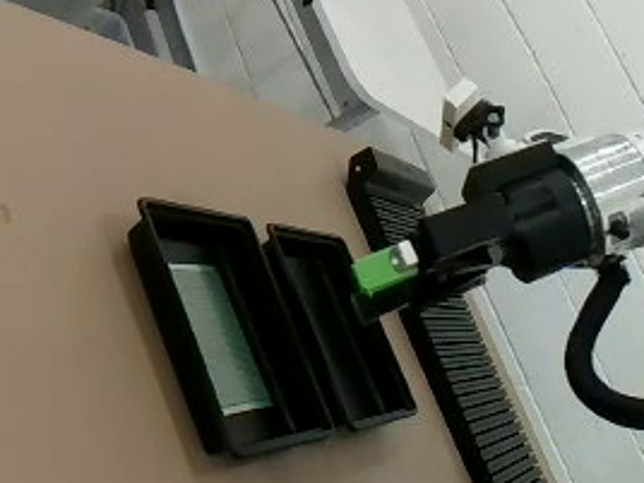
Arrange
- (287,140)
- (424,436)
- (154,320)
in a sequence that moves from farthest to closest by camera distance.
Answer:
(287,140) → (424,436) → (154,320)

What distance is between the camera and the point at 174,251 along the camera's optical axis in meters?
0.648

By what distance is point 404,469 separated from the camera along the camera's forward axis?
785 millimetres

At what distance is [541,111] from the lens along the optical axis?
2176mm

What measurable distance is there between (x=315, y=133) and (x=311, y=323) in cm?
35.6

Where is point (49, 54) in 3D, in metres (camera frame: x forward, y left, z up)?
(0.630, 0.208, 0.143)

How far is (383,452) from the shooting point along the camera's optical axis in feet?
2.508

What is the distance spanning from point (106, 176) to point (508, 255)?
0.292 metres

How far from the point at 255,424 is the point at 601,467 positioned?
5.212 feet

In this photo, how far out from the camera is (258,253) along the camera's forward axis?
69.1 cm

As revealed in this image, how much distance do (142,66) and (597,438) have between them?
1.618 meters

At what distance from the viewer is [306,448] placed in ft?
2.176

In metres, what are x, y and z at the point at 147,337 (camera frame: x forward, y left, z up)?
(0.575, 0.118, -0.062)

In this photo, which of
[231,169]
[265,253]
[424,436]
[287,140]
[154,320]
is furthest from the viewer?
[287,140]

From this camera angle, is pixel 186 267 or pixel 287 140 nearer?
pixel 186 267

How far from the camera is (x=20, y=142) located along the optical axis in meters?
0.557

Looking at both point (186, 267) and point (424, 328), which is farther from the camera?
point (424, 328)

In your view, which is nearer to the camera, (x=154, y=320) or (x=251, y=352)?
(x=154, y=320)

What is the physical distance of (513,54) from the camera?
7.335 feet

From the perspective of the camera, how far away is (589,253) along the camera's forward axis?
1.884 ft

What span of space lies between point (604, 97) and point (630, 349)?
0.644 metres

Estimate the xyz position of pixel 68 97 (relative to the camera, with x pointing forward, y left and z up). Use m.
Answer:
(0.628, 0.190, 0.109)

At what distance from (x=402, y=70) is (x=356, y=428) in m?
0.972
